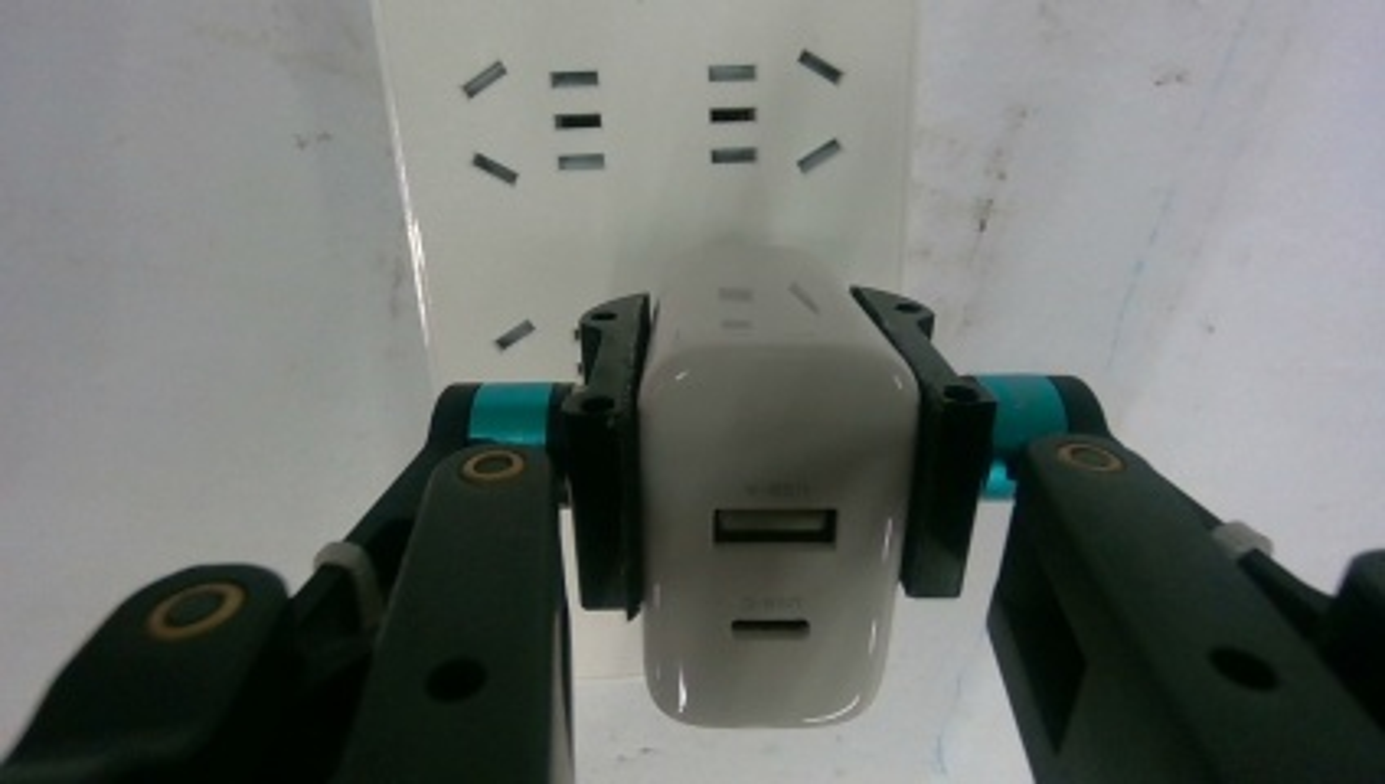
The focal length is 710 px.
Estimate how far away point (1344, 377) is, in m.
0.167
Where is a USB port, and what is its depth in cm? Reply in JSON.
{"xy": [743, 527], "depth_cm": 8.6}
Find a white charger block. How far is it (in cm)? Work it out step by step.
Pixel: (775, 387)
Opposite edges: (645, 482), (906, 491)
Apparent span = sqrt((906 - 645)**2 + (491 - 482)**2) = 261 px
Physical span ~ 3.1 cm
Distance from the camera = focal length * physical span / apparent span = 710 * 3.1 / 261 = 8.4 cm
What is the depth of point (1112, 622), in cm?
5.7
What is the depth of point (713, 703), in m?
0.096
